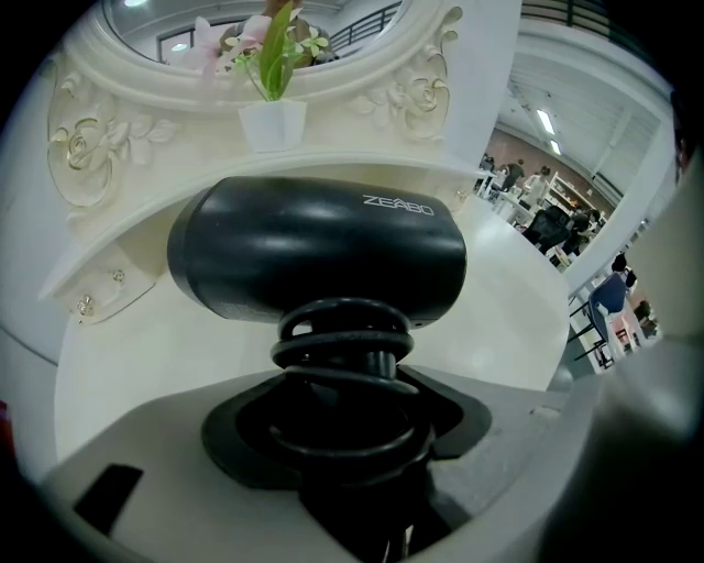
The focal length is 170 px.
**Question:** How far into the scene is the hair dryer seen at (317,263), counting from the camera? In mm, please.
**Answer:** 72

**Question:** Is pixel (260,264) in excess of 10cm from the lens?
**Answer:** no

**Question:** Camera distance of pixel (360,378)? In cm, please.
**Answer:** 6.9

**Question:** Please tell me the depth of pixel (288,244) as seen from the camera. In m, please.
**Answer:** 0.068

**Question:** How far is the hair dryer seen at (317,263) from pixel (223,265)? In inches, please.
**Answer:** 1.8

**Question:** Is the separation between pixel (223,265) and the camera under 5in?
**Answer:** yes

